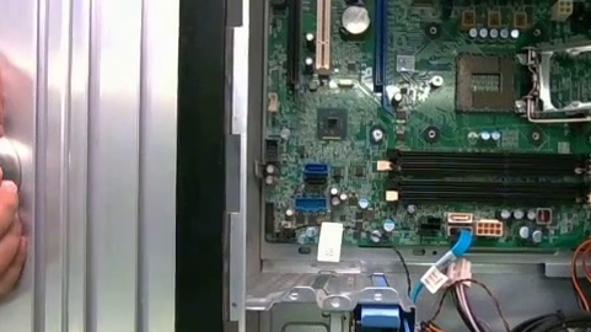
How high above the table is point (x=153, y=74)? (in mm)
About 0 mm

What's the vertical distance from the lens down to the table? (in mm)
About 363 mm

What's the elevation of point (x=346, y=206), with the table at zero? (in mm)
About 16 mm

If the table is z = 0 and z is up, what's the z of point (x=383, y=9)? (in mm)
About 17 mm

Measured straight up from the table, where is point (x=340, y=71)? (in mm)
About 15 mm

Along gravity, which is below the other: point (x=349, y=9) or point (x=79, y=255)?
Point (x=79, y=255)

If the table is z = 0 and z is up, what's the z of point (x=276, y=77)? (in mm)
About 16 mm

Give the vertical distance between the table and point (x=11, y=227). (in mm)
About 19 mm

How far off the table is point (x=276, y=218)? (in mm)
About 17 mm

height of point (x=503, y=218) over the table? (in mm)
About 17 mm

